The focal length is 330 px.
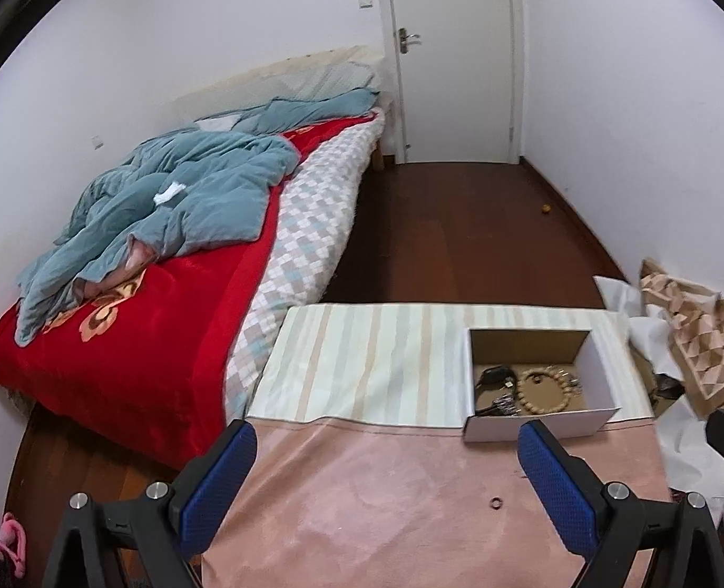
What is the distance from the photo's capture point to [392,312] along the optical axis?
1.661ft

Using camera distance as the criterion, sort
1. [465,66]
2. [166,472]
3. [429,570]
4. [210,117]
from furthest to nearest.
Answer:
[210,117] → [465,66] → [166,472] → [429,570]

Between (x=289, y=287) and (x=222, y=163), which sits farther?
(x=222, y=163)

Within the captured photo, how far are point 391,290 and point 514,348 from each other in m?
0.83

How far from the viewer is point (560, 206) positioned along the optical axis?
156.7cm

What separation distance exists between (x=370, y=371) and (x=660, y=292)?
92.4 cm

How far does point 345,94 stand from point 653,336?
1.95 m

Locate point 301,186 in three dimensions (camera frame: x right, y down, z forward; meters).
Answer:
(-0.169, -0.299, 0.856)

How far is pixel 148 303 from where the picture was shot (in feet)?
1.74

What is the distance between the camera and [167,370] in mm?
412

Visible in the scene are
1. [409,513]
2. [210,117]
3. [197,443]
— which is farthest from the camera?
[210,117]

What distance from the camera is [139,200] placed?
0.77 m

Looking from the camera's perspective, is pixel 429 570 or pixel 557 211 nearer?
pixel 429 570

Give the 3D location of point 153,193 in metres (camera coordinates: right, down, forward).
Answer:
(-0.626, -0.316, 0.793)

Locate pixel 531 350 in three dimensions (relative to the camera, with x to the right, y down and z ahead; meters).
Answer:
(0.221, 0.070, 0.376)

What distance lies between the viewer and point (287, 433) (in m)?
0.37

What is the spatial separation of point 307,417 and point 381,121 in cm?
170.3

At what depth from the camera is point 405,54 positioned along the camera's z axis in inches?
67.13

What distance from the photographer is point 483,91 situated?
1.80m

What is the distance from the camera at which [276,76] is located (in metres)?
1.77

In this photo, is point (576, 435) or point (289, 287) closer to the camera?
point (576, 435)

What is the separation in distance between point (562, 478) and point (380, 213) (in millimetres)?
1691

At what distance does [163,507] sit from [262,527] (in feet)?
1.02
